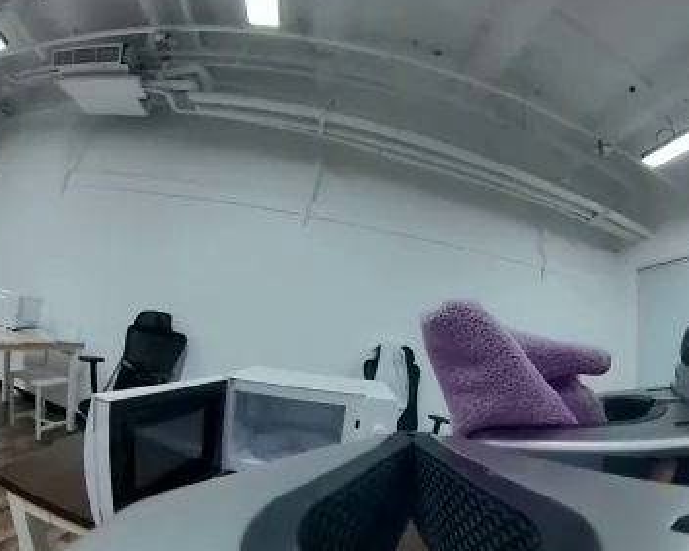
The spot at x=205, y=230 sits 2568mm from the camera.
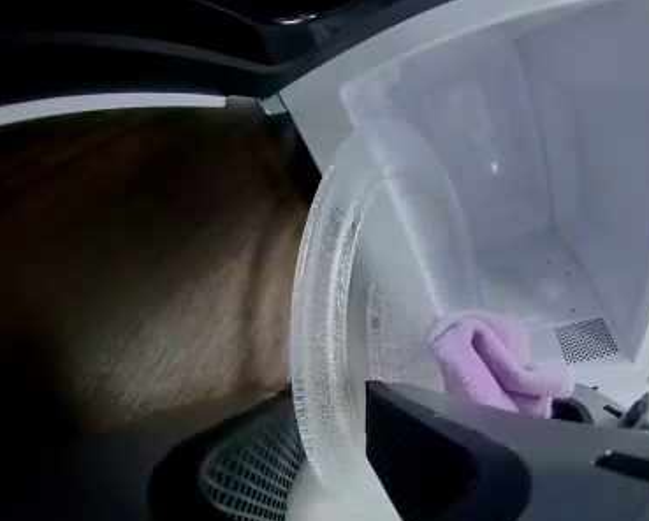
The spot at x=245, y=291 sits 111mm from the camera.
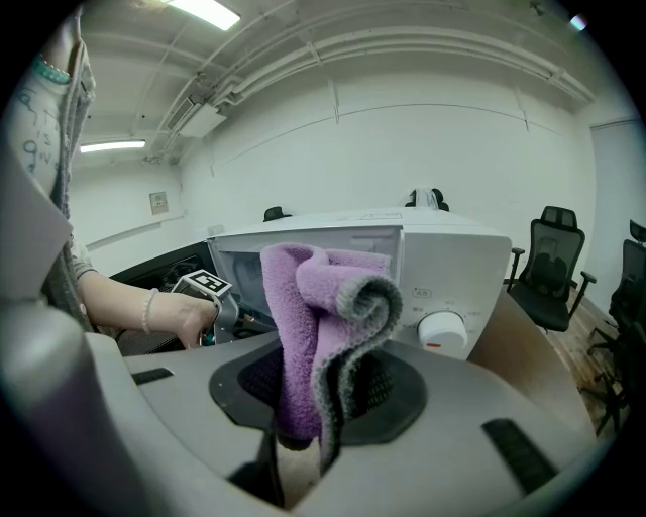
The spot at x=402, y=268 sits 106mm from the camera.
